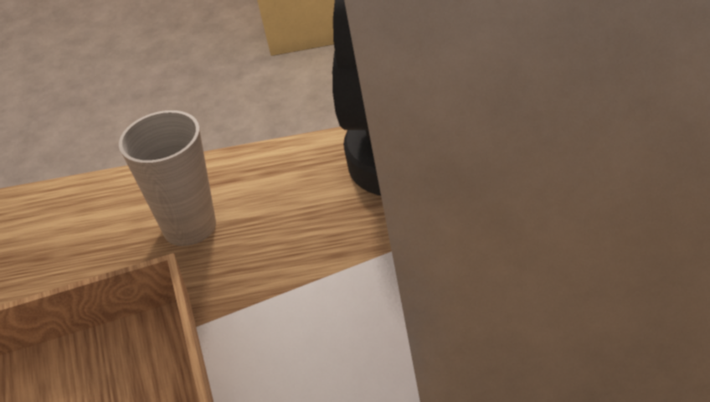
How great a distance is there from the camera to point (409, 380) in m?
0.978

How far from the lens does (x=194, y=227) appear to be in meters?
1.130

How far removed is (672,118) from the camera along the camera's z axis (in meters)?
0.675

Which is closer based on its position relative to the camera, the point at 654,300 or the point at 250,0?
the point at 654,300

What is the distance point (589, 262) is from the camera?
75.1 centimetres

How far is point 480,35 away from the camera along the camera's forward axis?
639 mm

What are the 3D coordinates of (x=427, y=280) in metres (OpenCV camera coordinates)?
(0.046, 0.050, 0.762)

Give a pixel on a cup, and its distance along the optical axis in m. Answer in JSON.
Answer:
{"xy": [172, 176], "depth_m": 1.077}

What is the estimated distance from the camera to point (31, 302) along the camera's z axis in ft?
3.417

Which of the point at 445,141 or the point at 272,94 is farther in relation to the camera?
the point at 272,94

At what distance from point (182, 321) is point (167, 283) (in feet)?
0.273

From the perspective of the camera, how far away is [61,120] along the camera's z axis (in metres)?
2.963

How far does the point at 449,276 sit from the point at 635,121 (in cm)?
15.9

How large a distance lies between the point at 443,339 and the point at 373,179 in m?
0.359

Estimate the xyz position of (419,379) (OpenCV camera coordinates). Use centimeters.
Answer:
(4.5, 12.3, 82.7)

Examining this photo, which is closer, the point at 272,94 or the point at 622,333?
the point at 622,333

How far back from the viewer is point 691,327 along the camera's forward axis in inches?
31.11

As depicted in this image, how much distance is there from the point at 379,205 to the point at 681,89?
20.14 inches
